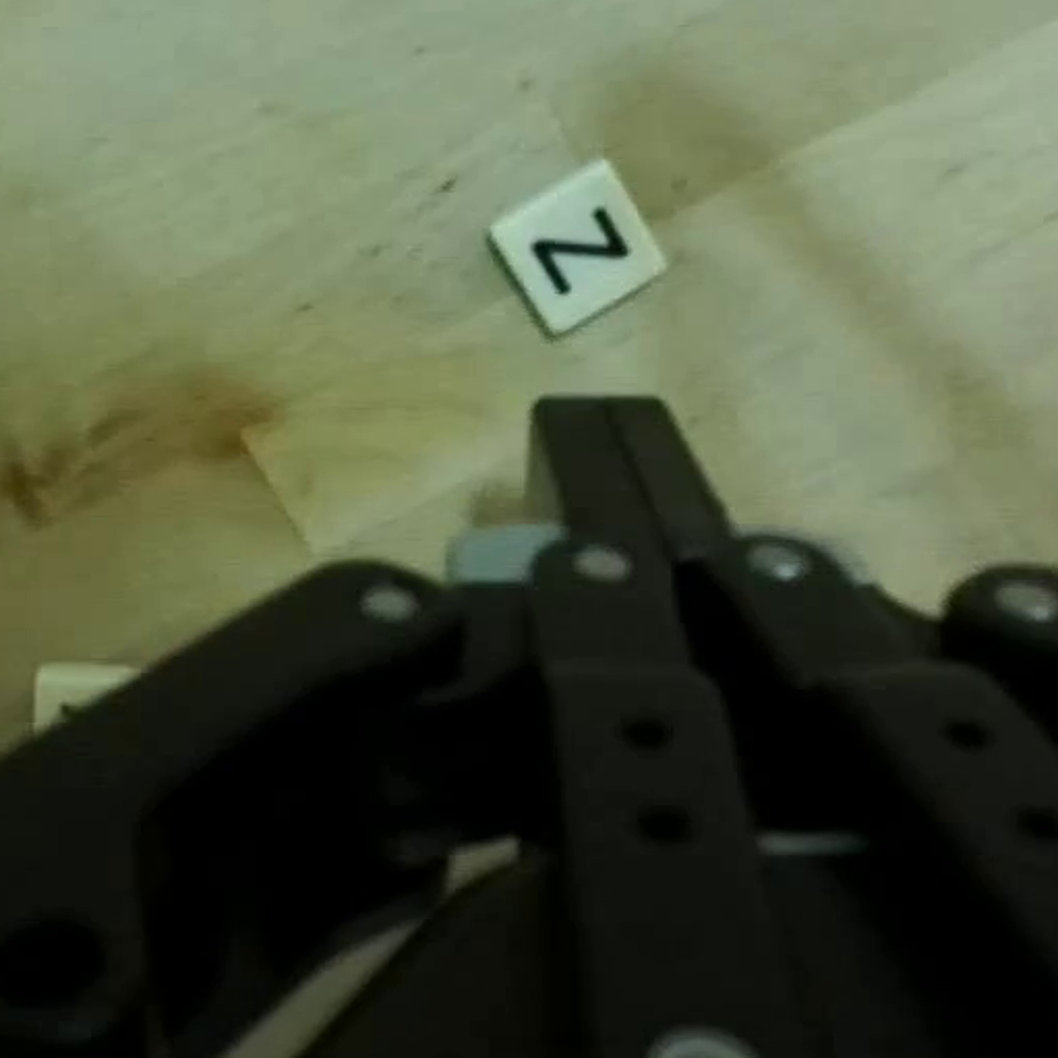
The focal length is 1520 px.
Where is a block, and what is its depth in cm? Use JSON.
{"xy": [578, 245], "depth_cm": 20.9}
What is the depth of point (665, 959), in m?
0.07
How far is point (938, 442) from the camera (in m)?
0.23
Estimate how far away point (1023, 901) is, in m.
0.08
